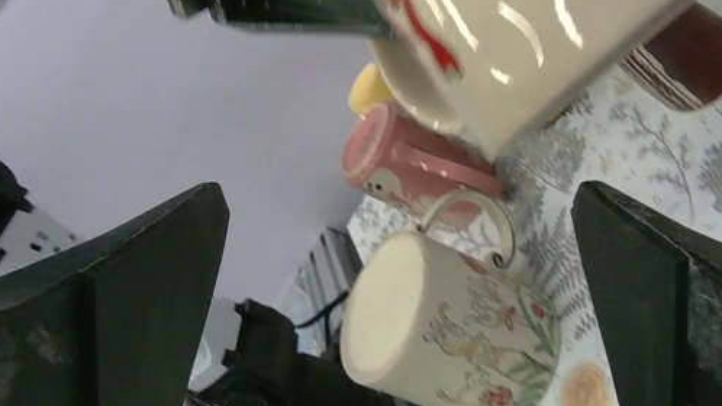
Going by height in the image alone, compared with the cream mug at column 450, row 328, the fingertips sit higher.
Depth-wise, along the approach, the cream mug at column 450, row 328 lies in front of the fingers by 6 cm.
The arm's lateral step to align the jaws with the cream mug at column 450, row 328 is 3 cm to the right.
